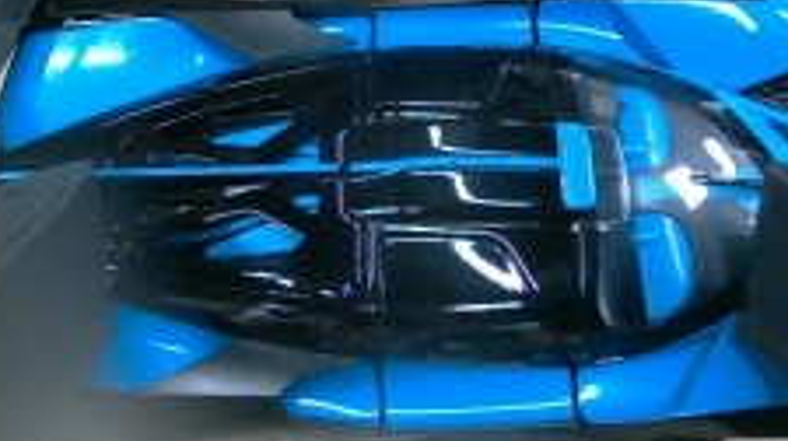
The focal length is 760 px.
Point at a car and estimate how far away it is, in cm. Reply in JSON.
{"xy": [432, 190], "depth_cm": 9.4}
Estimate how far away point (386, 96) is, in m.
0.102
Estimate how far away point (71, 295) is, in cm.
7.5
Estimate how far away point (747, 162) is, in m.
0.107
